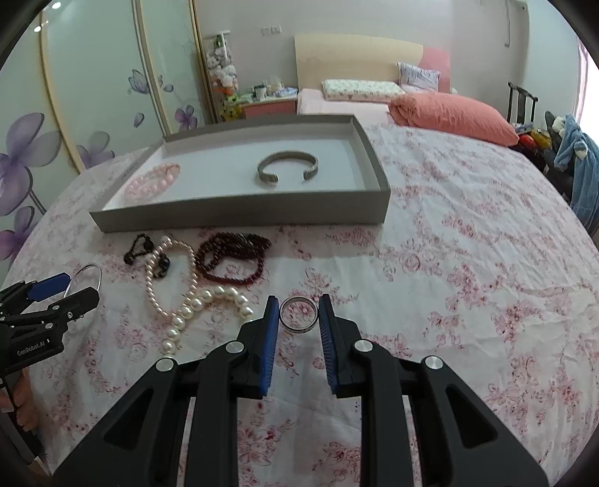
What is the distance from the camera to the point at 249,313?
0.457ft

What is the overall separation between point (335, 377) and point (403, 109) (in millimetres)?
1365

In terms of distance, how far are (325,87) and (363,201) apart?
182.8 cm

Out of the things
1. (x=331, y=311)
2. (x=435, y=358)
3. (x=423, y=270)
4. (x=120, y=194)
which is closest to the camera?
(x=435, y=358)

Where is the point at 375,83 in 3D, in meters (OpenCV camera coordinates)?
(0.645, -1.351, 1.547)

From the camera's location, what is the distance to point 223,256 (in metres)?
0.17

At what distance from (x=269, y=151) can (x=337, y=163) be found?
0.10 m

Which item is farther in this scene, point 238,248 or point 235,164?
point 235,164

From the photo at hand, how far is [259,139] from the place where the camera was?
12.60 inches

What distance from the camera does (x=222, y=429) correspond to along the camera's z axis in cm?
4.2

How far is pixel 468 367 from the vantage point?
0.325 feet

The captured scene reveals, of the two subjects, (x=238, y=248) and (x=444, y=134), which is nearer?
(x=238, y=248)

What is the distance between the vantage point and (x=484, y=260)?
0.15m

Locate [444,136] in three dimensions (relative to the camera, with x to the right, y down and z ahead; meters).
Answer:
(0.263, -0.193, 0.328)

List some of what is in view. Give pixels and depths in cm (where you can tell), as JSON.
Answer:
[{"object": "grey tray", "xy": [239, 218], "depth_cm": 18.7}, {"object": "pearl necklace", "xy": [190, 301]}, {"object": "orange pillow", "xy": [454, 116], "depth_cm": 81.3}, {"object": "grey metal cuff", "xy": [286, 168], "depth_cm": 25.5}, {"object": "dark red bead string", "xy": [232, 256]}, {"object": "small dark band ring", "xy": [299, 328]}]

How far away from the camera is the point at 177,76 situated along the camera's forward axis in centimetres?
126.8

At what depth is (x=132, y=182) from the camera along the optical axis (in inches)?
10.36

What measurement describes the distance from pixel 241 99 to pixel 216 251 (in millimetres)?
2036
